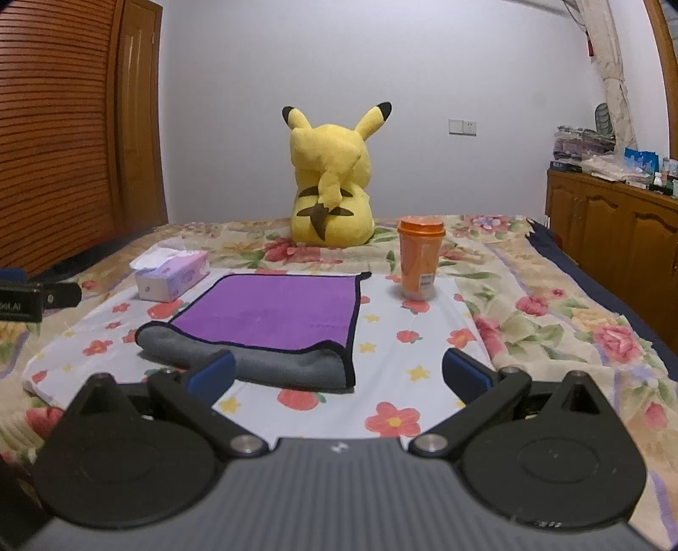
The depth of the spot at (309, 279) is 0.61 metres.
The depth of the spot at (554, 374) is 0.32 metres.
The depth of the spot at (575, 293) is 0.55 metres.
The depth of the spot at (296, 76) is 1.56 metres.
